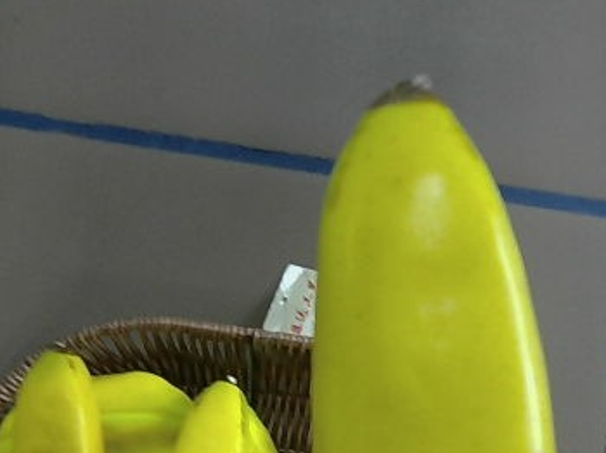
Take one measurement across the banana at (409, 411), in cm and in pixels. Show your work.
True span ≈ 4.0 cm
Edge pixels: (314, 420), (549, 398)
Span in the image = sqrt((549 - 314)^2 + (420 - 398)^2) = 236 px
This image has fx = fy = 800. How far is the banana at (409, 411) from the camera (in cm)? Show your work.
Depth = focal length * true span / span in the image = 800 * 4.0 / 236 = 13.6 cm
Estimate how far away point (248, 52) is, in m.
0.470
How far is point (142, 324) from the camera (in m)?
0.418
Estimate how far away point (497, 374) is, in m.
0.131
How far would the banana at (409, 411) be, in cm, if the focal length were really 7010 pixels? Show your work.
Depth = focal length * true span / span in the image = 7010 * 4.0 / 236 = 118.8 cm
